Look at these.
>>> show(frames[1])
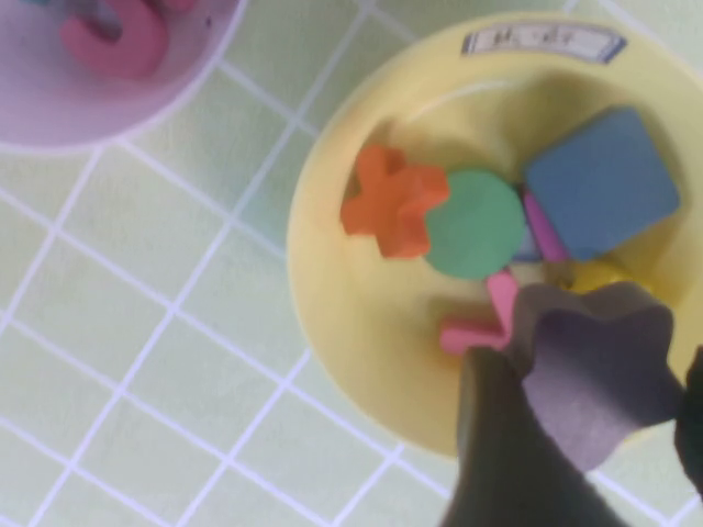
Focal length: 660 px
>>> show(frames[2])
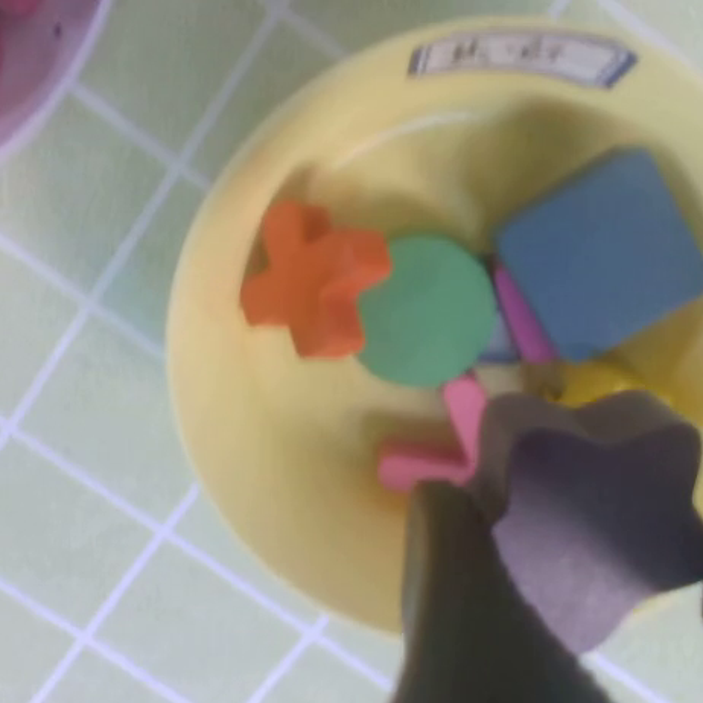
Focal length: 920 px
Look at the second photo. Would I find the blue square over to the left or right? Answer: right
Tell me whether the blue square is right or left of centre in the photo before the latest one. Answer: right
